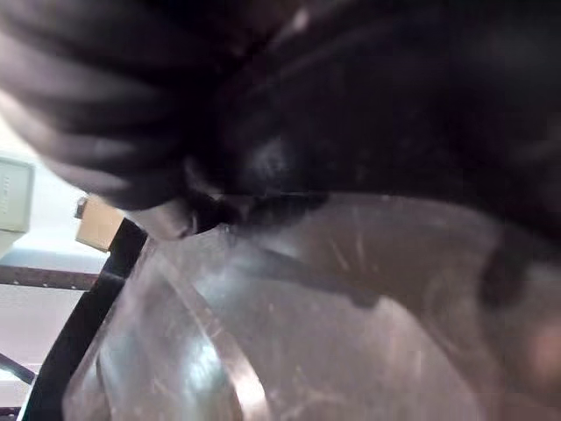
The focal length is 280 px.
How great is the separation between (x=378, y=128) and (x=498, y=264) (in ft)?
0.132

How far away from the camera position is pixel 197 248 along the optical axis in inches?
6.03

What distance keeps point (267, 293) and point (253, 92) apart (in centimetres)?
8.3

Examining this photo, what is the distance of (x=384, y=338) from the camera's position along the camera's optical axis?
8.1cm

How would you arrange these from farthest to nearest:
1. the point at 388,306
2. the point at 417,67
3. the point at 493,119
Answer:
the point at 417,67 > the point at 388,306 > the point at 493,119

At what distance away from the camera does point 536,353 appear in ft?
0.203

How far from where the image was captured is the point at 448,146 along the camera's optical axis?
6.3 centimetres

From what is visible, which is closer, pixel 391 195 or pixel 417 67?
pixel 391 195

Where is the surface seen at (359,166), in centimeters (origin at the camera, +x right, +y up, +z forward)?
(2.5, 1.5, 7.4)

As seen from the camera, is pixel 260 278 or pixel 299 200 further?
pixel 260 278

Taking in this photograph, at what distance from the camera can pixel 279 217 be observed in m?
0.107

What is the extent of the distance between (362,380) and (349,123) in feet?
0.240

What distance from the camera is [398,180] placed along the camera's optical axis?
0.073m

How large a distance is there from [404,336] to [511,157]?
5.2 cm

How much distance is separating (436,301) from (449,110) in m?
0.046

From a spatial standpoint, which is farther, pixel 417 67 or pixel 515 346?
pixel 417 67

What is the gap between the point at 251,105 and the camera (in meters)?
0.064

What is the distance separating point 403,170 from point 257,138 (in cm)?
3.8

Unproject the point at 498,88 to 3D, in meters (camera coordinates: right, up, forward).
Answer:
(0.051, 0.030, 0.061)

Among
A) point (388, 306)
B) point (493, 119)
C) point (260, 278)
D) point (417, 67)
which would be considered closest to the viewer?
point (493, 119)

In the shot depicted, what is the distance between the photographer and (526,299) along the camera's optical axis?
0.199ft

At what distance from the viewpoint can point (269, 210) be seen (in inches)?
3.97

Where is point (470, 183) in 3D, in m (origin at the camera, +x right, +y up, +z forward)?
(0.047, 0.009, 0.065)
